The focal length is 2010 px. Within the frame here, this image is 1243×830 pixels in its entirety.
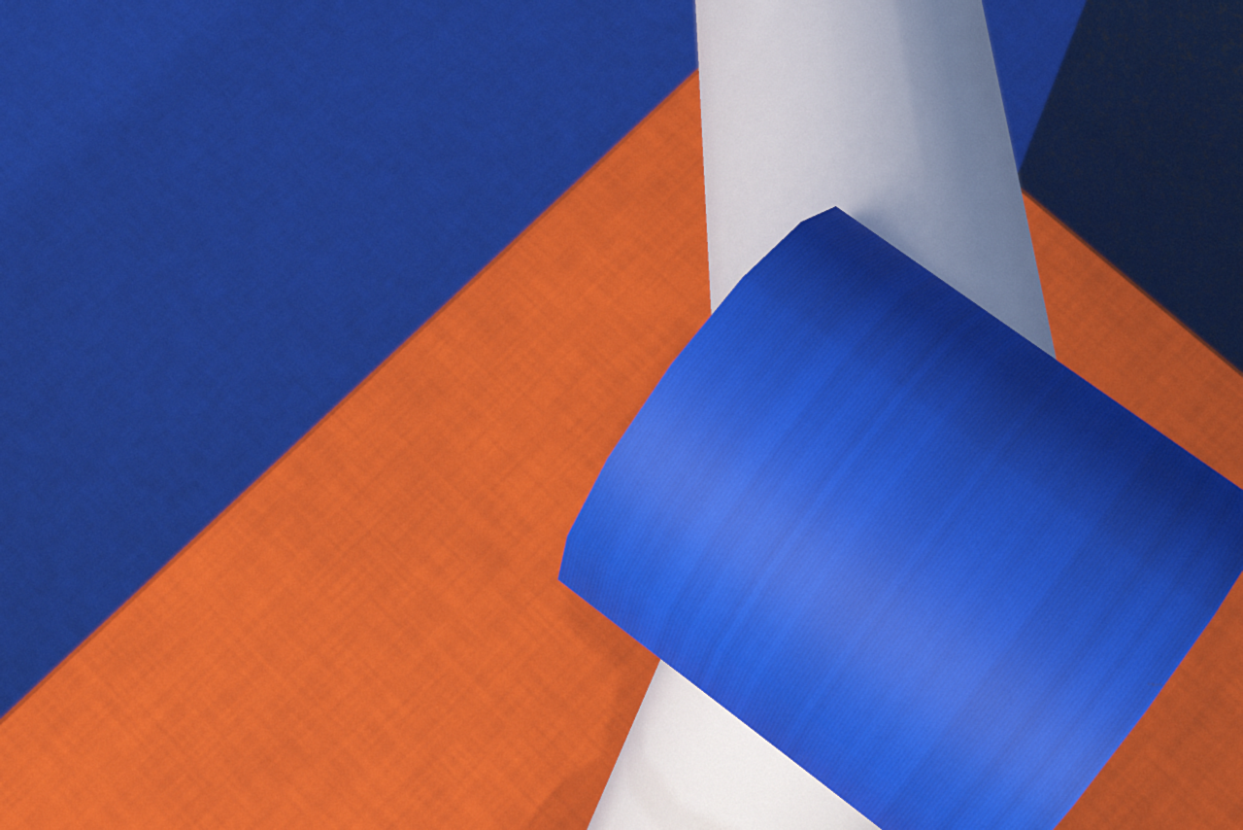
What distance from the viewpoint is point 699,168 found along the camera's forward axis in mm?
556

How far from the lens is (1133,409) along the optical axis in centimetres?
53.2

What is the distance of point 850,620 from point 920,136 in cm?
6.7

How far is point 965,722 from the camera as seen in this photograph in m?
0.193

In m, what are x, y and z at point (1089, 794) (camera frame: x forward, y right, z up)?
(0.500, 0.116, -0.094)

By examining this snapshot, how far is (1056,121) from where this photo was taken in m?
1.046

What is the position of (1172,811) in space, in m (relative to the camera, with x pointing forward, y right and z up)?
(0.499, 0.137, -0.098)

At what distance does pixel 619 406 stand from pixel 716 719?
12.03 inches

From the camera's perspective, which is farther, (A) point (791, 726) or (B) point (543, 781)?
(B) point (543, 781)

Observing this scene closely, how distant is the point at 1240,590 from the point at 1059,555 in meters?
0.345

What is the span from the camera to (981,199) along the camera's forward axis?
0.233 meters

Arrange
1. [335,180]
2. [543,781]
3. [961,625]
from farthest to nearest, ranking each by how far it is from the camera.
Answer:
[335,180], [543,781], [961,625]

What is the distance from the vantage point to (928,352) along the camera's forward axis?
0.203m

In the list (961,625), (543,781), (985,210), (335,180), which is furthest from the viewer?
(335,180)

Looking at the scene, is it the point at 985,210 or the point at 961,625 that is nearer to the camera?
the point at 961,625

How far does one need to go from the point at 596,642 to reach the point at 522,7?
0.845m

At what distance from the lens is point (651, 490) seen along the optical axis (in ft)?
0.659

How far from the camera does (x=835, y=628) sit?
0.196m

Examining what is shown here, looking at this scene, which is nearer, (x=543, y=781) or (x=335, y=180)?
(x=543, y=781)

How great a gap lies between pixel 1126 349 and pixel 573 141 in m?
0.762

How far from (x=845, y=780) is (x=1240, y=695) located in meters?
0.330

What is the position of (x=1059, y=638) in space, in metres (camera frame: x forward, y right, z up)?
(0.190, 0.042, -0.021)

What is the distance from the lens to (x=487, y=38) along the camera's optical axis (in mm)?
1288
